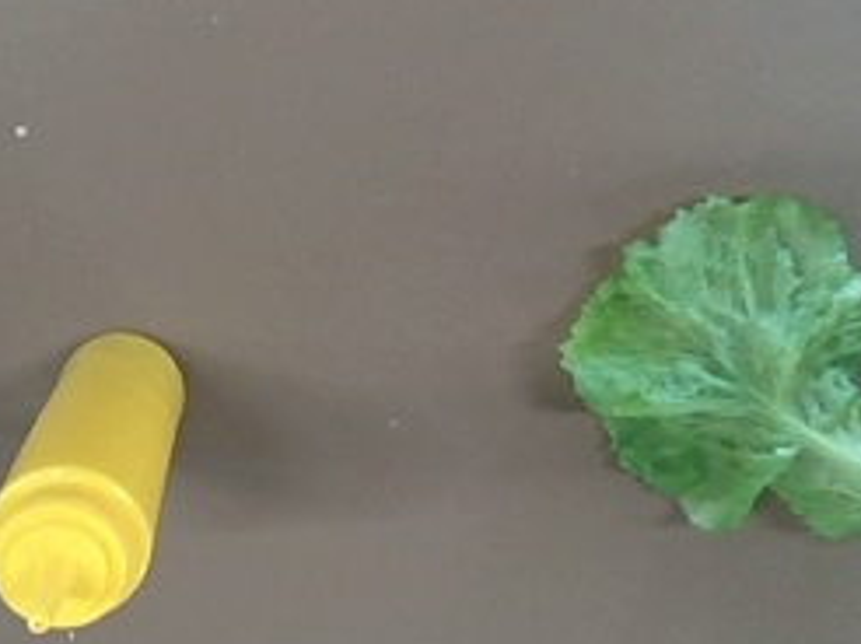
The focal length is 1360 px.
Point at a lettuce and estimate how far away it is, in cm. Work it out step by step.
Location: (747, 365)
Endpoints: (655, 228), (852, 538)
Size in pixels = sqrt((852 - 655)**2 + (538 - 228)**2) = 367 px
Physical size ~ 14.0 cm
Distance from the camera = focal length * physical size / size in pixels = 1360 * 14.0 / 367 = 51.9 cm
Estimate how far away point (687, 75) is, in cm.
48.5
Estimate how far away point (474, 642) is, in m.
0.54
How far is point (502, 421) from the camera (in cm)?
51.7
